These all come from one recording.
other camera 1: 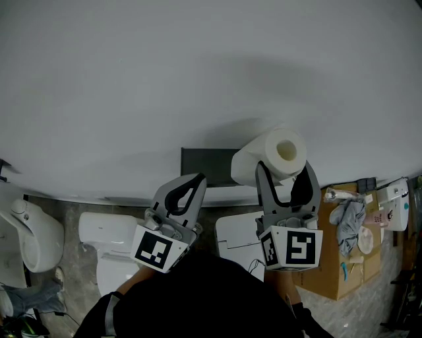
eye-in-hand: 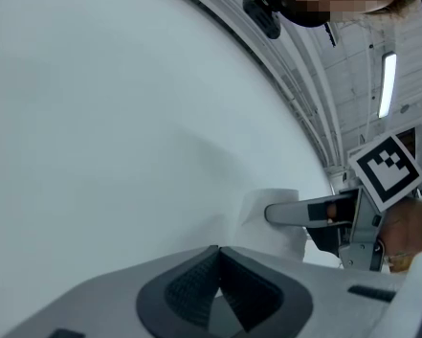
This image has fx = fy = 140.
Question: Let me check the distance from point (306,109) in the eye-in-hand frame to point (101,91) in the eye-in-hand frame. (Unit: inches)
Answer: 83.3 inches

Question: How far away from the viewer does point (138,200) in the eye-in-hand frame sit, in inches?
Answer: 7.0 inches

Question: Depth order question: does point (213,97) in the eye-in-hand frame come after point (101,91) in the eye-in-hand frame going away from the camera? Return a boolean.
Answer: true

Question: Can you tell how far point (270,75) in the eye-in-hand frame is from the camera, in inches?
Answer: 47.7 inches

